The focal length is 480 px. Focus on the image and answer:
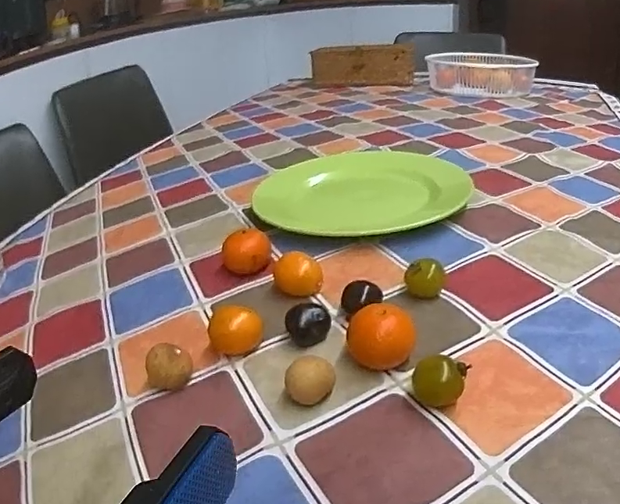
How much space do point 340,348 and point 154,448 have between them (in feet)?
0.42

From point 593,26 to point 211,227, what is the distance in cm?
246.2

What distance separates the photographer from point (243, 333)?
29.1cm

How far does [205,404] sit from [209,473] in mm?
176

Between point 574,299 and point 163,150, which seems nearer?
point 574,299

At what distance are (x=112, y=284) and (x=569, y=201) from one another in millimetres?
451

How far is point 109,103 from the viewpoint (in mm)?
1240

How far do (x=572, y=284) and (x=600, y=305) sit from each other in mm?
32

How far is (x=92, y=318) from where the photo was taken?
1.195ft

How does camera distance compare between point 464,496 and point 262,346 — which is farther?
point 262,346

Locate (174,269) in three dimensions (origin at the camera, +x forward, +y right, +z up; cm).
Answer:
(41.3, -12.0, -1.4)

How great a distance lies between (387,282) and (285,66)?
2096 millimetres

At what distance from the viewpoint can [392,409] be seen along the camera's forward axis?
0.796 ft

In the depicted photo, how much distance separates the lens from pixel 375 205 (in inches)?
18.37

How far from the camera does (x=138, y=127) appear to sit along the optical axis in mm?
1310

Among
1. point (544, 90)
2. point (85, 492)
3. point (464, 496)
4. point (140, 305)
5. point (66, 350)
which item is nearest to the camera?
point (464, 496)

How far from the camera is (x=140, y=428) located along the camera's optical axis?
255 millimetres

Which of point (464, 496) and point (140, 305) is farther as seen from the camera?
point (140, 305)

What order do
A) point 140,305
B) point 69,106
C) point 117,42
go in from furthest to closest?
point 117,42
point 69,106
point 140,305

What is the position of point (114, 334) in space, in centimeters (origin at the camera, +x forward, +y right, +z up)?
(34.2, -15.1, -5.8)

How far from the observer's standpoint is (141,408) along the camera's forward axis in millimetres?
269

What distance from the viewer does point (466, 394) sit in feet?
0.80

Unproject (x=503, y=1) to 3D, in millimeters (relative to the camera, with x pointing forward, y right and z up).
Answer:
(2139, 928, 1345)
